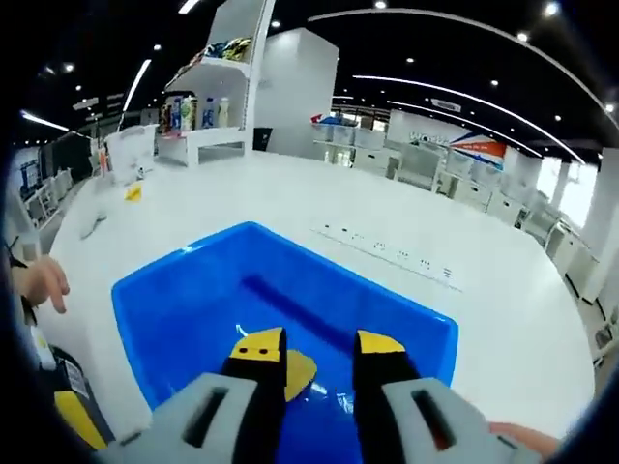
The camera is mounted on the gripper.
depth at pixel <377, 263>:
29.9 cm
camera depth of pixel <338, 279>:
16.5 cm
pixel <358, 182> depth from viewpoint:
70.6 cm
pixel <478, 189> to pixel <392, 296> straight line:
215.3 cm
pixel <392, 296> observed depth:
14.3 cm
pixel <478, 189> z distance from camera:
156.7 cm
